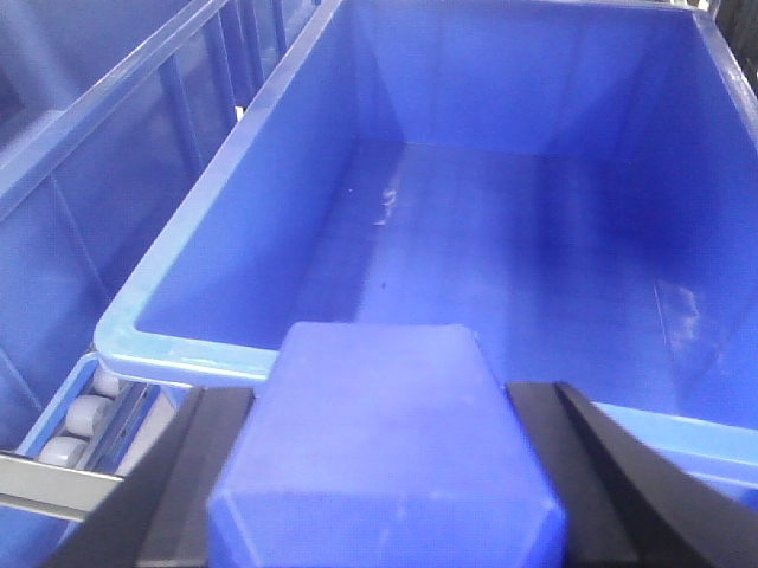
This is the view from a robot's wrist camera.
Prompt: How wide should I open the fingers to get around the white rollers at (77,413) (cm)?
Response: Around 2.6 centimetres across.

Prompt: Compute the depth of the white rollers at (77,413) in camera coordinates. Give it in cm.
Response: 44.0 centimetres or so.

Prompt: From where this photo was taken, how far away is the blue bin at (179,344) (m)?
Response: Its depth is about 0.272 metres.

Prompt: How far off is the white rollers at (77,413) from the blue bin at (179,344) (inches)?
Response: About 8.9 inches.

